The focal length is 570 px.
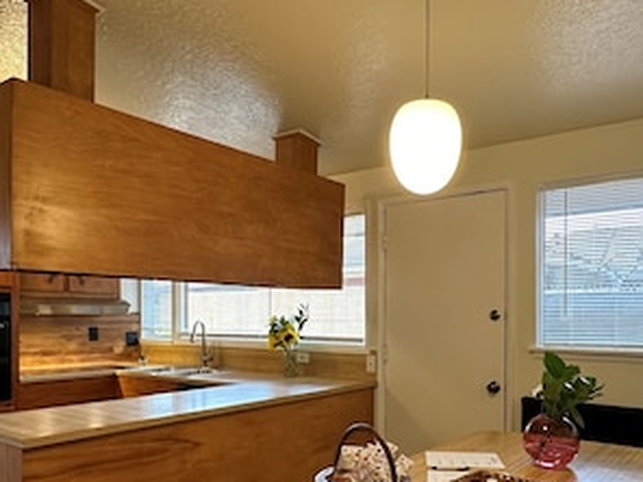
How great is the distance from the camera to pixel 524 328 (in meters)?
3.23

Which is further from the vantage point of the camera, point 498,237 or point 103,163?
point 498,237

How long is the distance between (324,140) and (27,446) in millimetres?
2396

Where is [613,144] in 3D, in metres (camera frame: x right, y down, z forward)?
(1.60, -0.50, 3.10)

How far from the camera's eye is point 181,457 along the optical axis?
2413 millimetres

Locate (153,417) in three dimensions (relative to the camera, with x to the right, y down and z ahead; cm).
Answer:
(-69, 75, 230)

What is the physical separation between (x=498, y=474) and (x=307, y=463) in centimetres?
184

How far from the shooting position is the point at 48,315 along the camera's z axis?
4.74 meters

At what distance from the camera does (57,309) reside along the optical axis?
4.74 meters

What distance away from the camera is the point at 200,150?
2.84 metres

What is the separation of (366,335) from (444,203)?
1052mm

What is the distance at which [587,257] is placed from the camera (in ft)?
10.3

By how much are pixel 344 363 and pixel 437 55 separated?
223 centimetres

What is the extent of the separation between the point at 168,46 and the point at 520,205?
209 cm

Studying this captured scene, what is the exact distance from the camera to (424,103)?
1826 millimetres

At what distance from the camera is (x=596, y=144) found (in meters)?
3.17

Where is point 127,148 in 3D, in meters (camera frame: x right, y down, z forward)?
(-0.79, -0.36, 2.48)

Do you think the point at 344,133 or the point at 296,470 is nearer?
the point at 296,470

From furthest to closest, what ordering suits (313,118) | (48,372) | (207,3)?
(48,372), (313,118), (207,3)

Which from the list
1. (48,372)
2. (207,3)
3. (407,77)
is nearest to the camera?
(207,3)

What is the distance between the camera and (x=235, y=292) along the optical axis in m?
4.78

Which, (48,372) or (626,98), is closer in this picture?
(626,98)

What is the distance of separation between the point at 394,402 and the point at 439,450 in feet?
5.13
